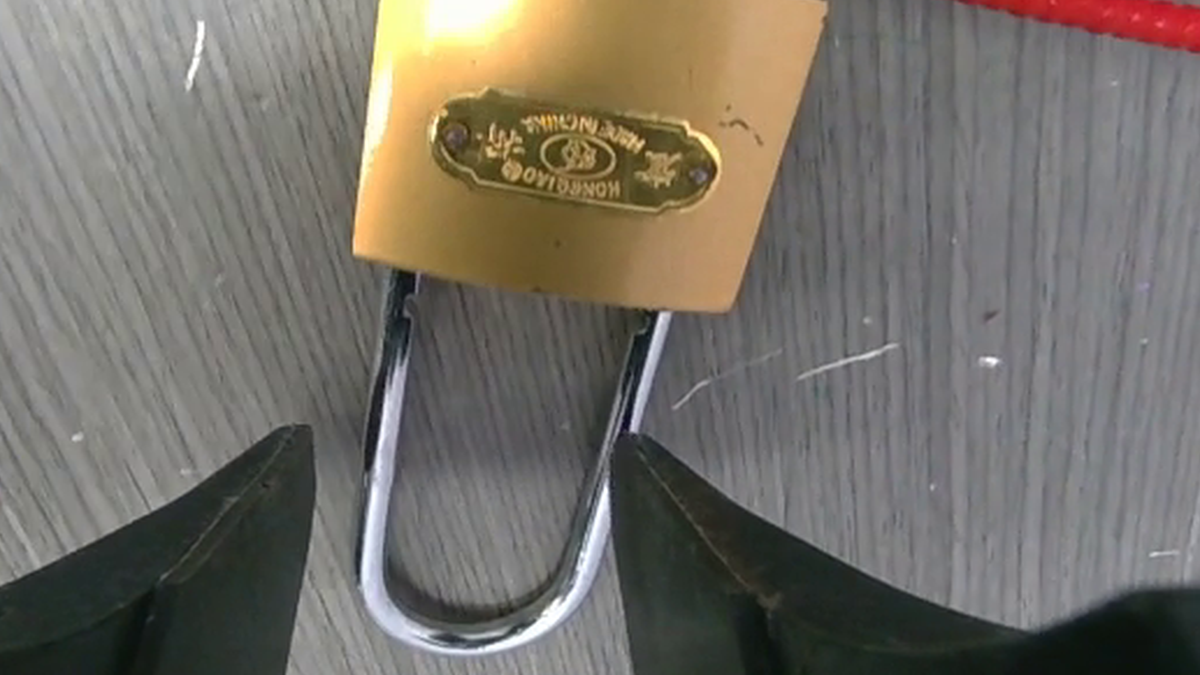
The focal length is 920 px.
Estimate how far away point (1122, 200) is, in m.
0.143
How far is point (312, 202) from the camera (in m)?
0.139
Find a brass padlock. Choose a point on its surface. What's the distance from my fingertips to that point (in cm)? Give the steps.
Where the fingertips would meet: pixel (459, 449), depth ≈ 14.9 cm
Brass padlock: pixel (581, 114), depth ≈ 11.8 cm
Ahead = object depth − fingertip depth = 11.8 − 14.9 = -3.1 cm
Right of the fingertips ≈ 1.6 cm
Down from the fingertips ≈ -4.7 cm
Total distance = √(ahead² + right² + down²) = √((-3.1)² + 1.6² + (-4.7)²) = 5.9 cm
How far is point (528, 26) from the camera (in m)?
0.113
